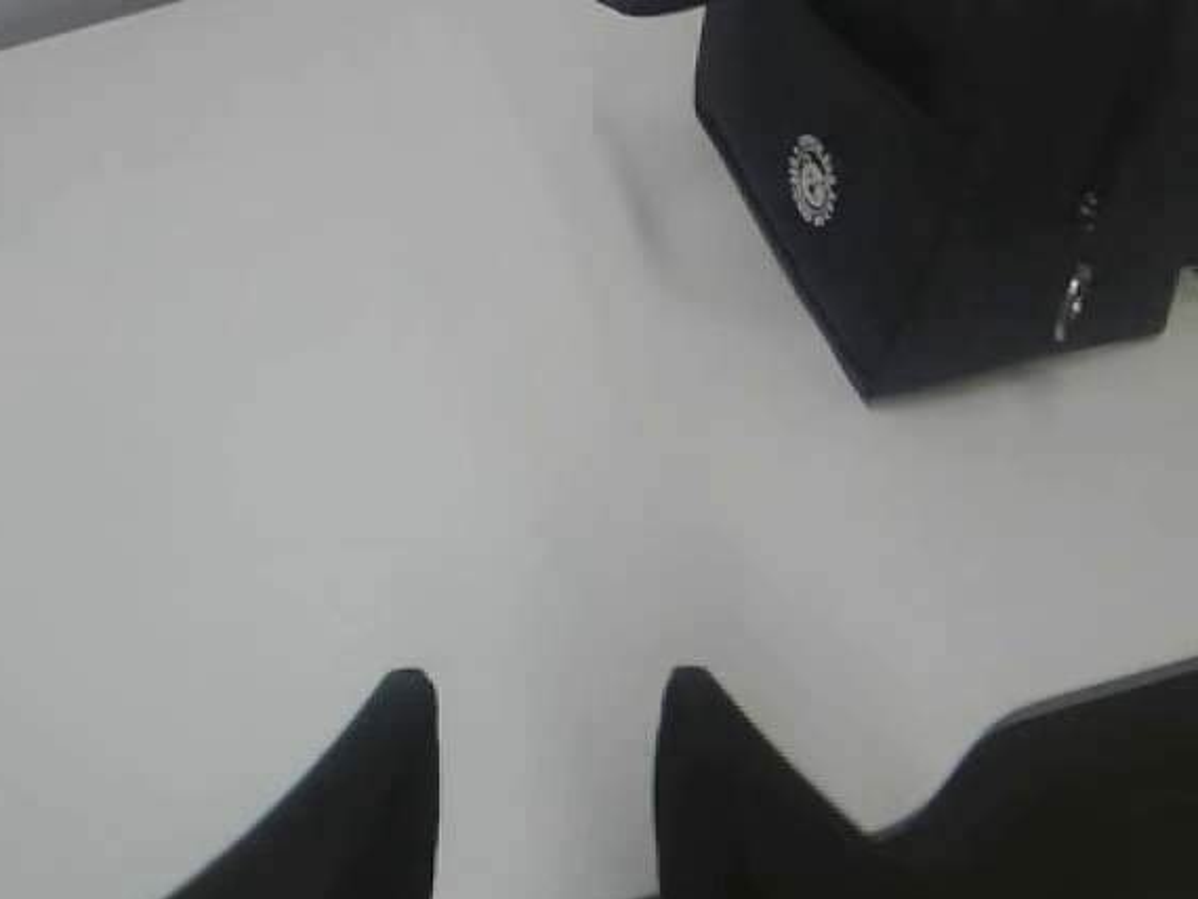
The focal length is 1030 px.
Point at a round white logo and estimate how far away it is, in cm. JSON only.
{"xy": [812, 166], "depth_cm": 41.2}
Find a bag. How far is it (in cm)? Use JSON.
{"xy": [967, 173], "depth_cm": 33.6}
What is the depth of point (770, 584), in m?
0.381
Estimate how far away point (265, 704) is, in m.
0.389
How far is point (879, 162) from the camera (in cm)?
36.6
